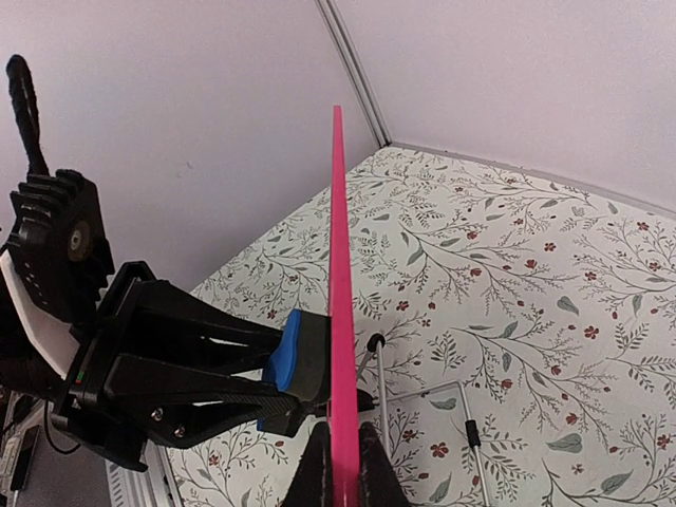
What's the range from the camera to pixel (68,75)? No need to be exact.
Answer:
0.47 m
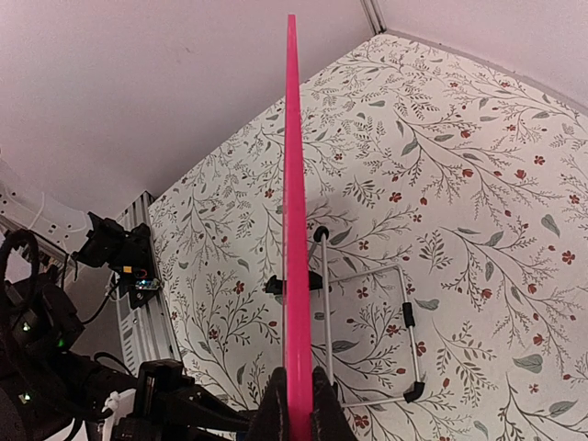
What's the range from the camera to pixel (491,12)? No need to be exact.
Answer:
0.38 m
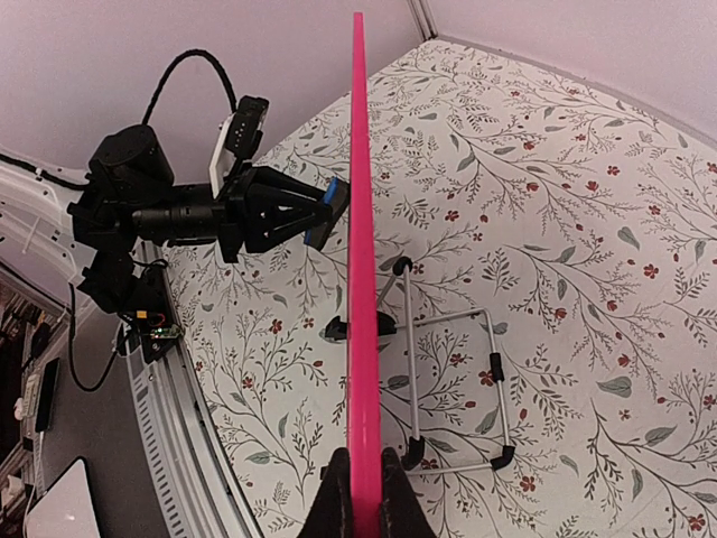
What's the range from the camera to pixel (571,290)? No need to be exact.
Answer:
0.33 m
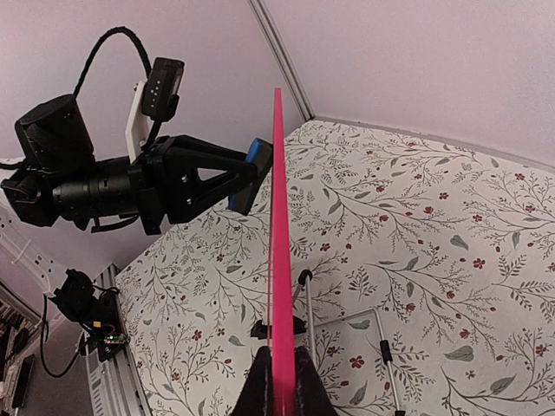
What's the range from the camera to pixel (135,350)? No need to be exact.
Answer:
0.45 m
